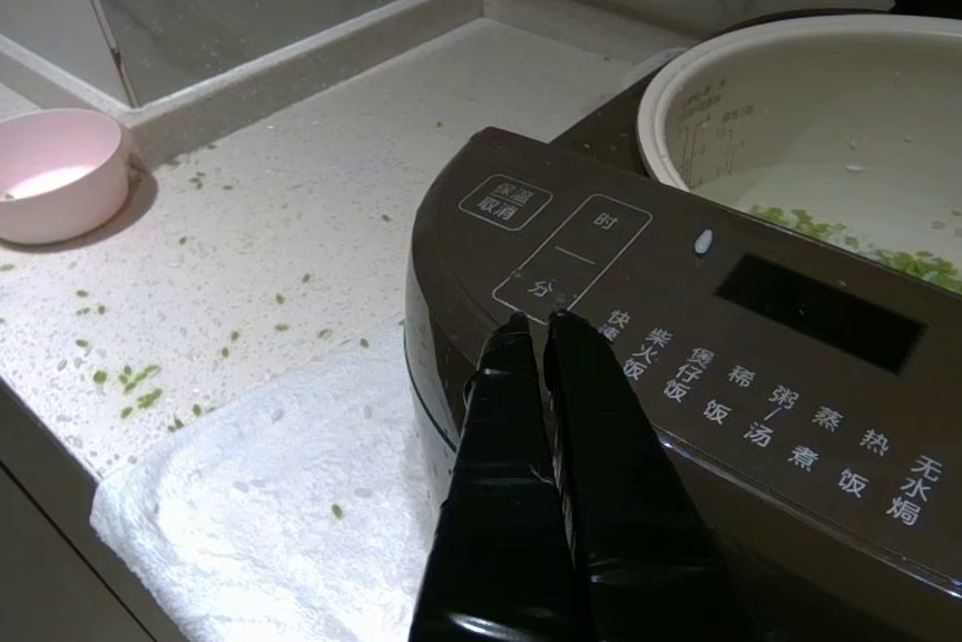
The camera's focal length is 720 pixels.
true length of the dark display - 42 mm
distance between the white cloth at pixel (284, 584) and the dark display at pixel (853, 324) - 266 mm
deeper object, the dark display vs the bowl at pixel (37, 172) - the bowl
